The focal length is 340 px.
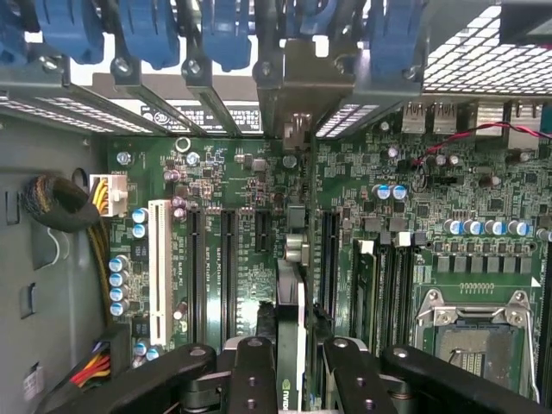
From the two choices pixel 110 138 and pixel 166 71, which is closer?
pixel 166 71

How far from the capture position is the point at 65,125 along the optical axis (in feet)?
0.53

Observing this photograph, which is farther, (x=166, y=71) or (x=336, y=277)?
(x=336, y=277)

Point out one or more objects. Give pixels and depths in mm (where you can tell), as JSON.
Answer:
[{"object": "gpu", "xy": [292, 294]}, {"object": "motherboard", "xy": [415, 197], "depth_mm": 208}]

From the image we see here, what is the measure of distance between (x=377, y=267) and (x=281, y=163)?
0.09 metres

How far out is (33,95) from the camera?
10.4 centimetres

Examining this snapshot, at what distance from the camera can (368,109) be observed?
0.12 metres

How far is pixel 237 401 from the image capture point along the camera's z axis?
73 millimetres

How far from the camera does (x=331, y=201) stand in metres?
0.21

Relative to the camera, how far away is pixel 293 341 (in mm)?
127

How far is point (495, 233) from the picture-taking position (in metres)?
0.21

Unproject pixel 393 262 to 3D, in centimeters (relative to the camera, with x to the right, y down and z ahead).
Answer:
(7.3, 3.2, 20.9)

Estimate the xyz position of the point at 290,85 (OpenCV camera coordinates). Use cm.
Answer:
(0.4, -3.7, 9.9)

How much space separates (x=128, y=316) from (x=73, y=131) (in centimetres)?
11.3

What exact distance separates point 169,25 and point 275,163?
5.01 inches

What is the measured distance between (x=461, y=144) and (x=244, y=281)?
15.6cm

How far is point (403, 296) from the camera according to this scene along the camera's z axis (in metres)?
0.21

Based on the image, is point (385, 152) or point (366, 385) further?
point (385, 152)
